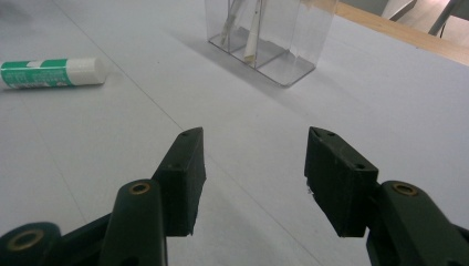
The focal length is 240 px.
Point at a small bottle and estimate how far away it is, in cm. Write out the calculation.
Pixel: (73, 71)
Opposite edges: (52, 60), (53, 85)
Size in pixels = sqrt((53 - 52)^2 + (85 - 60)^2) = 25 px
Physical size: about 2.3 cm
Distance from the camera = focal length * physical size / size in pixels = 240 * 2.3 / 25 = 22.1 cm
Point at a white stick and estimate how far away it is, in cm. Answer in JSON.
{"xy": [251, 44], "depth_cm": 24.4}
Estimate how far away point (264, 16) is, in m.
0.210
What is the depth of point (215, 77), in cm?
25.4
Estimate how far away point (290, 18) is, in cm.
19.3
